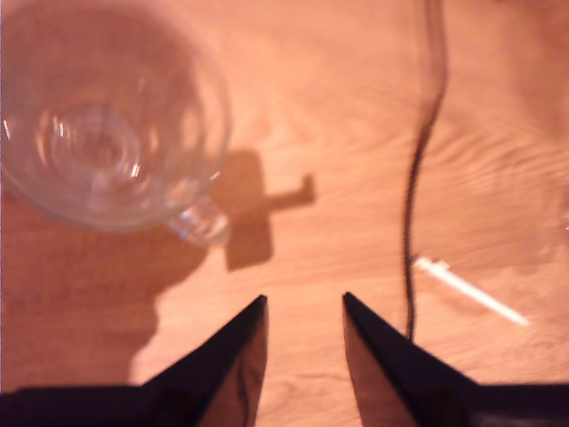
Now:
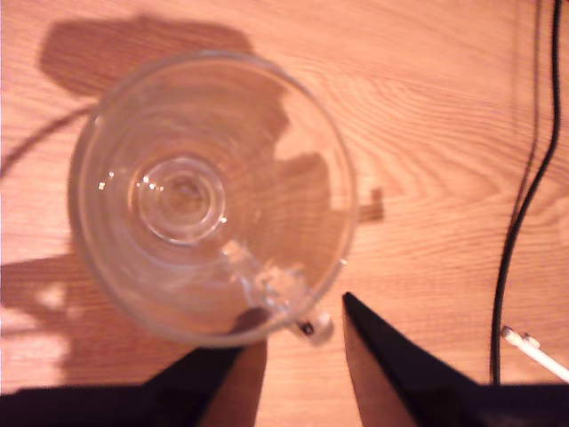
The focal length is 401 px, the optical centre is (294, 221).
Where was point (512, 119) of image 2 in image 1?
[406, 71]
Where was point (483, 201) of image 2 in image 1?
[386, 144]
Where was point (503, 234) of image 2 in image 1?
[407, 172]
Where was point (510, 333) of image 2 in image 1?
[421, 259]
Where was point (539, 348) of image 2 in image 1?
[447, 270]
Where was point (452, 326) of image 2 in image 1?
[369, 255]
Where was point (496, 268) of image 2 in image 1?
[403, 202]
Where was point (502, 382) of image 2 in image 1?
[418, 302]
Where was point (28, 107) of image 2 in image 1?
out of view
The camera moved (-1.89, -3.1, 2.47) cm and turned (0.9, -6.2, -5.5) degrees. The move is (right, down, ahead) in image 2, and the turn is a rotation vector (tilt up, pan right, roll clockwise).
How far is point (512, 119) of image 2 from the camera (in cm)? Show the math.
Same point in image 1: (406, 71)
Lens distortion: small
With the camera's turn undone = (406, 71) rotated by (-0.9, 6.2, 5.5) degrees = (468, 86)
Disparity in x = 468 - 512 = -44 px
Pixels from centre = 468 - 294 = 174 px
Depth = (focal length * move right - pixels from centre * move ahead) / disparity = (401 * (-1.89) - 174 * 2.47) / (-44) = (-757.89 - 429.78) / (-44) = -1187.67 / (-44) = 27.0 cm
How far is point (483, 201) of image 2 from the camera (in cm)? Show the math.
Same point in image 1: (386, 144)
Lens distortion: small
With the camera's turn undone = (386, 144) rotated by (-0.9, 6.2, 5.5) degrees = (440, 160)
Disparity in x = 440 - 483 = -43 px
Pixels from centre = 440 - 294 = 146 px
Depth = (focal length * move right - pixels from centre * move ahead) / disparity = (401 * (-1.89) - 146 * 2.47) / (-43) = (-757.89 - 360.62) / (-43) = -1118.51 / (-43) = 26.0 cm
